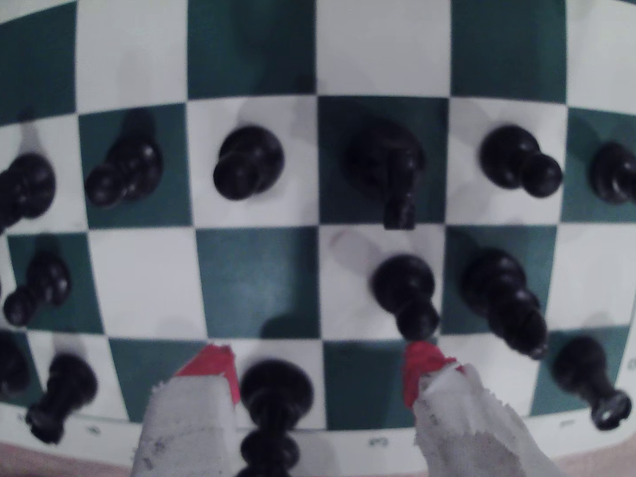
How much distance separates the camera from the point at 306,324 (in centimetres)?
16.6

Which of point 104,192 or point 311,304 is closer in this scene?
point 104,192

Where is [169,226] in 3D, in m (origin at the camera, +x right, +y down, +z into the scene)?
(-0.044, -0.004, 0.157)

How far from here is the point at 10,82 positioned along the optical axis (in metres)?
0.142

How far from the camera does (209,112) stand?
0.146 metres

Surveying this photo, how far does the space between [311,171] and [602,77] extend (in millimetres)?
93

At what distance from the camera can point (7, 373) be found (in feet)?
0.544

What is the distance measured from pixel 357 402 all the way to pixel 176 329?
0.064m

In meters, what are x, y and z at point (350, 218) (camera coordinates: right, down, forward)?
(0.009, -0.006, 0.155)

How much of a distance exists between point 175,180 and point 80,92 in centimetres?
4.2

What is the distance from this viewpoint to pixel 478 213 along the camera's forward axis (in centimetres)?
15.4

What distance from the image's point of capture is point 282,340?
16.8cm

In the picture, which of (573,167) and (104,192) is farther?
(573,167)

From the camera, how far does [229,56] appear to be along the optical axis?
140mm

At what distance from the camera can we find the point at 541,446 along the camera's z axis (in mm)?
182

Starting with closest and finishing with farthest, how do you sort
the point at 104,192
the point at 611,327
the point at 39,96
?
the point at 104,192
the point at 39,96
the point at 611,327

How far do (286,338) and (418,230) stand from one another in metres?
0.053

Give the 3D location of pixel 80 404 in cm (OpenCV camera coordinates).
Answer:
(-8.5, 5.8, 16.6)

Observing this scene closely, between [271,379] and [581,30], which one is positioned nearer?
[581,30]

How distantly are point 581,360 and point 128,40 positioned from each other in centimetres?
17.3

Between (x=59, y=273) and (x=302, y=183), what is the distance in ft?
0.276

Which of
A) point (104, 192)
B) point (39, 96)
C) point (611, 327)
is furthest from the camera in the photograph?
point (611, 327)

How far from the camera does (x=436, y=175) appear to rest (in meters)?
0.150
